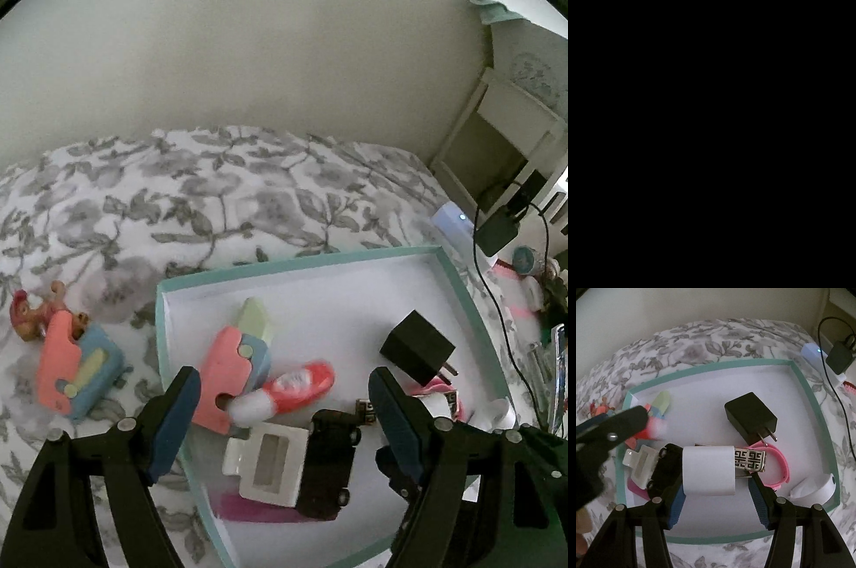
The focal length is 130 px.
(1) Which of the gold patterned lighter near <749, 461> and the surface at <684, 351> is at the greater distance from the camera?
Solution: That's the surface at <684, 351>.
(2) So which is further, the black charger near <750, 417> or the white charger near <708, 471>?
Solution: The black charger lies farther out.
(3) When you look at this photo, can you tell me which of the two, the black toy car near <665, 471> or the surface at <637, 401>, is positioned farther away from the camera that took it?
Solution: The farther one is the surface at <637, 401>.
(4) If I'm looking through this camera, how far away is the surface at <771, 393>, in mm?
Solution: I'd estimate 186 millimetres.
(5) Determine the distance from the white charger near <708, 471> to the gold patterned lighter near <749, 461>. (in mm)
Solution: Looks like 42 millimetres.
